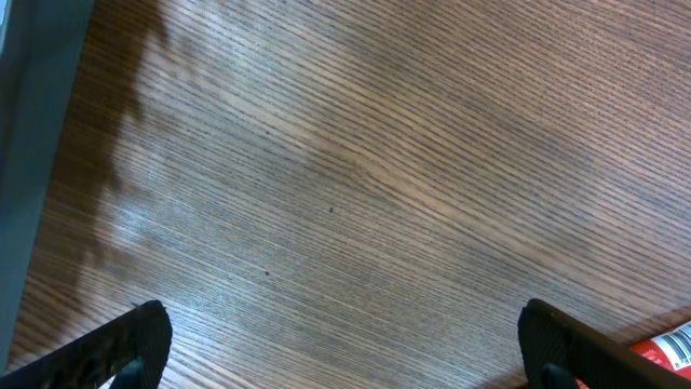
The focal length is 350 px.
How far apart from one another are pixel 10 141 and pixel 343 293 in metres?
0.15

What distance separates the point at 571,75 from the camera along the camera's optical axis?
0.14 metres

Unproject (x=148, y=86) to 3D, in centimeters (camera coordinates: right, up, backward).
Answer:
(-9.1, 5.0, -15.9)

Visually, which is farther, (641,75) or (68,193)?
(68,193)

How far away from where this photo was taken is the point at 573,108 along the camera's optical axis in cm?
14.7

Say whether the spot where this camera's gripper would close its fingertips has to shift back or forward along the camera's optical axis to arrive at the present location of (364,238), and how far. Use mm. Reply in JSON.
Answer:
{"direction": "forward", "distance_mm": 70}

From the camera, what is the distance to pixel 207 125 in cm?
16.1

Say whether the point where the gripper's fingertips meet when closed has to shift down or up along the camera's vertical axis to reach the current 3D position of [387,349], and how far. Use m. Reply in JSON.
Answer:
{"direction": "down", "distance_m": 0.044}

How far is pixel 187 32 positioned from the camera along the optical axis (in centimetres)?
15.3

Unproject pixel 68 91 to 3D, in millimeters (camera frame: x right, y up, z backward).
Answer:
(-129, 48, -161)

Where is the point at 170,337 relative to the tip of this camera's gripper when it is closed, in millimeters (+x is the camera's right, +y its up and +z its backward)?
(-49, -6, -2)

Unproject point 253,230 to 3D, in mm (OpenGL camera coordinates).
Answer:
(-45, -17, -169)

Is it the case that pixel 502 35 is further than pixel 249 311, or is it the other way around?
pixel 249 311

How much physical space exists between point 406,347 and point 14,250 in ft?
0.64

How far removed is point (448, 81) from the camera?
0.15 m

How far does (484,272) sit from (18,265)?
230 mm

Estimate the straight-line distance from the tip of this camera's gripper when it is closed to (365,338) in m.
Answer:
0.09

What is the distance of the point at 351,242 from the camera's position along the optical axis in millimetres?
166

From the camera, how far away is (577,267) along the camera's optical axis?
160 mm

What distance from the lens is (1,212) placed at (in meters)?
0.15

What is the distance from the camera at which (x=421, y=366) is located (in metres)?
0.18

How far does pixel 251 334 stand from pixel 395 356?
0.07 metres

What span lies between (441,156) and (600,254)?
0.283 feet

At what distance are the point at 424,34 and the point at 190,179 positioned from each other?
125 mm
